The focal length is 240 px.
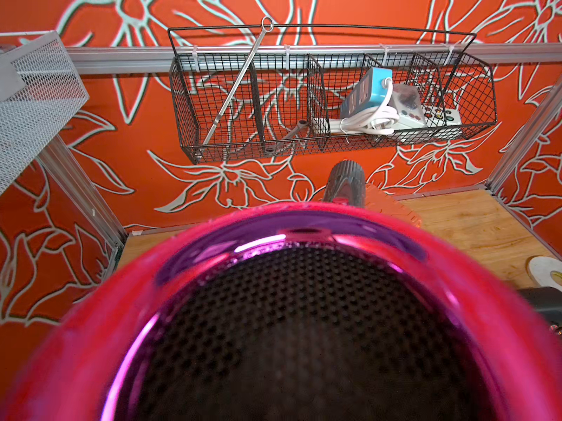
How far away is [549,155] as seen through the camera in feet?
2.014

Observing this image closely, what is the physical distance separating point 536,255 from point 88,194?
3.569ft

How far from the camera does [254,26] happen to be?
0.369 metres

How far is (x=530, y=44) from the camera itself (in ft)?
1.514

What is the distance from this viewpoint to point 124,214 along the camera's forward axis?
611 mm

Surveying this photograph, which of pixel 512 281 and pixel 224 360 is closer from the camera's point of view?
pixel 224 360

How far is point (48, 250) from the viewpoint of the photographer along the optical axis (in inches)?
18.28

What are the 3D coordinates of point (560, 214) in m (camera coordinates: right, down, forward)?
(0.805, 0.012, 0.608)

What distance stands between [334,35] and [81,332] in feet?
1.650

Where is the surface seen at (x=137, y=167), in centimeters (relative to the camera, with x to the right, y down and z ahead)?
(-30.5, -8.7, 53.6)

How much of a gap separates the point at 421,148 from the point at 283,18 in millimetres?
476

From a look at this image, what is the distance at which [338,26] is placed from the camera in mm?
388

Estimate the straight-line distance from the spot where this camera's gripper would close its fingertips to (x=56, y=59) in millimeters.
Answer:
430

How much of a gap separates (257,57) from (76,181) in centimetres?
42.7

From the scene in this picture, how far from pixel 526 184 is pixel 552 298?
432 millimetres

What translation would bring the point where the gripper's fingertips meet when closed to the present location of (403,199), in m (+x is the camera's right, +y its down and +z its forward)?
(0.386, -0.082, 0.626)

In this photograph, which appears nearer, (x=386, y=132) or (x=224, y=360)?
(x=224, y=360)

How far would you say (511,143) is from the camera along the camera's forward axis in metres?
0.663

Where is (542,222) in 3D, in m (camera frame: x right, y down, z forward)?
(0.805, 0.035, 0.656)

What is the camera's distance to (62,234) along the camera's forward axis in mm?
495

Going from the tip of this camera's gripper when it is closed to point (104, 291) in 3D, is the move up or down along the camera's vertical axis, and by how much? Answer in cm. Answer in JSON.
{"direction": "up", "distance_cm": 2.5}

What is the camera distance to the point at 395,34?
1.399ft

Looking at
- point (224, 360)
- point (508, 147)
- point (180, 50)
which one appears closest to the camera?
point (224, 360)

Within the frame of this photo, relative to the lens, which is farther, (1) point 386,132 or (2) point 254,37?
(2) point 254,37

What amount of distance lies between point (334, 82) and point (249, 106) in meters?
0.179

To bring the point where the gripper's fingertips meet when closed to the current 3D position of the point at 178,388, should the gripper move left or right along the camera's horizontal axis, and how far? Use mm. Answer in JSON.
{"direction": "left", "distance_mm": 33}

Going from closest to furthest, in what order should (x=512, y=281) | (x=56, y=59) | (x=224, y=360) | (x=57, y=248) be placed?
(x=224, y=360) < (x=56, y=59) < (x=57, y=248) < (x=512, y=281)
